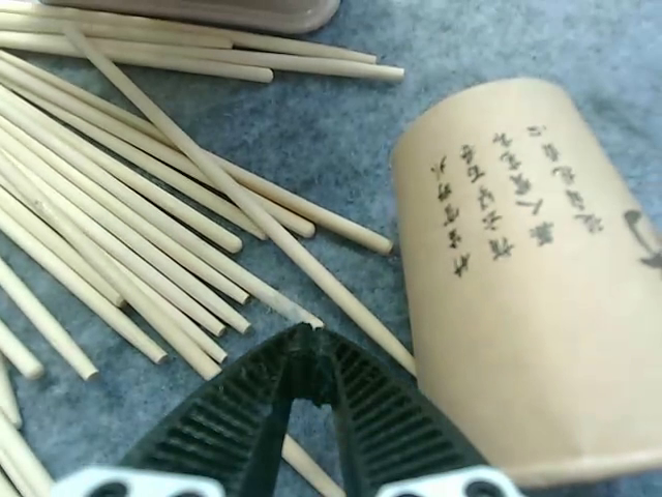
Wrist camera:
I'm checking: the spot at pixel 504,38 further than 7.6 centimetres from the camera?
yes
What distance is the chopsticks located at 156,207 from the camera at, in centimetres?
The depth is 16.7 centimetres.
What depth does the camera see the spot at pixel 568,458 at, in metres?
Depth: 0.076 metres.
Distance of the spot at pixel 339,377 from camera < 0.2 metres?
yes
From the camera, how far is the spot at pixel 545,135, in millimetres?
107 millimetres or so.
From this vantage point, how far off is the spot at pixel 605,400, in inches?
3.0 inches.
